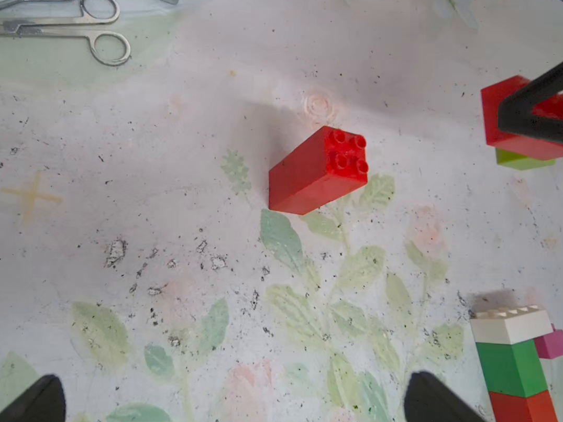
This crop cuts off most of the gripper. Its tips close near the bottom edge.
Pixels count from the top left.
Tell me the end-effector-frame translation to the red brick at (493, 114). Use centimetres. Should be 14.1 cm right, 3.8 cm up and 13.2 cm forward.
